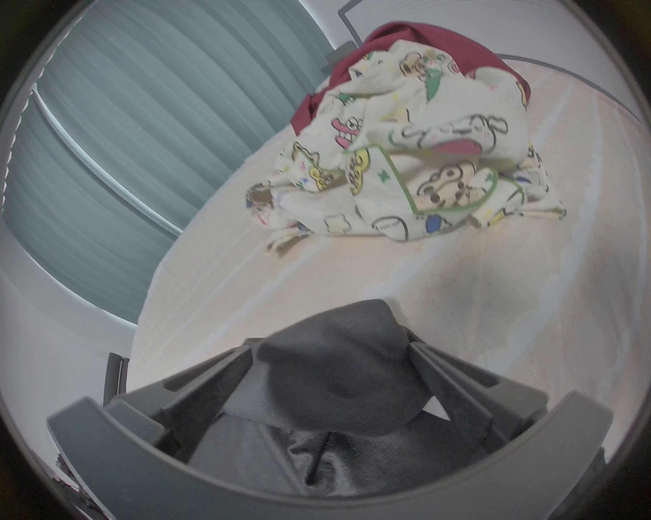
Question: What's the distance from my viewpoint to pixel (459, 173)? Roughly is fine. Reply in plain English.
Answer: Seen from the camera, pixel (459, 173) lies at a depth of 9cm.

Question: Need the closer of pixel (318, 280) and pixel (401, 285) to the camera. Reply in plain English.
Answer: Checking pixel (318, 280) against pixel (401, 285), the one with less depth is pixel (401, 285).

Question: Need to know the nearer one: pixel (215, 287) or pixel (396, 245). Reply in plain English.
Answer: In the depth comparison of pixel (215, 287) and pixel (396, 245), the closer one is pixel (396, 245).

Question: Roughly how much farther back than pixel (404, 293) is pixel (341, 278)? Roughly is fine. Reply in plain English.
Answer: The difference in camera distance, pixel (341, 278) minus pixel (404, 293), is 3cm.

